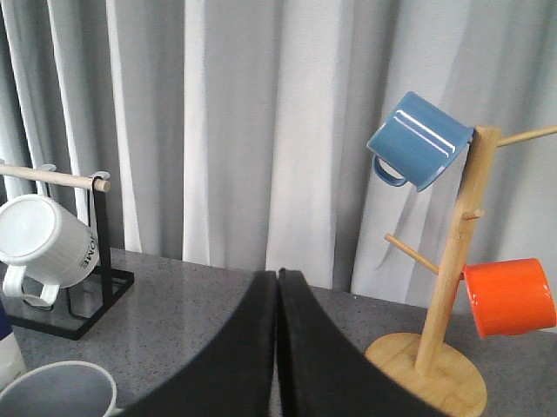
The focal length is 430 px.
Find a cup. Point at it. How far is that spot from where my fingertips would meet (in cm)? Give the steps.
Where the fingertips would meet: at (286, 315), depth ≈ 11.7 cm
Cup: at (419, 141), depth ≈ 37.2 cm
Forward = object depth - fingertip depth = 37.2 - 11.7 = 25.5 cm
Right of the fingertips ≈ 12.1 cm
Down from the fingertips ≈ -8.2 cm
Total distance = √(forward² + right² + down²) = √(25.5² + 12.1² + (-8.2)²) = 29.4 cm
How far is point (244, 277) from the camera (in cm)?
65.3
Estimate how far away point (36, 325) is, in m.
0.509
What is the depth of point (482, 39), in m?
0.484
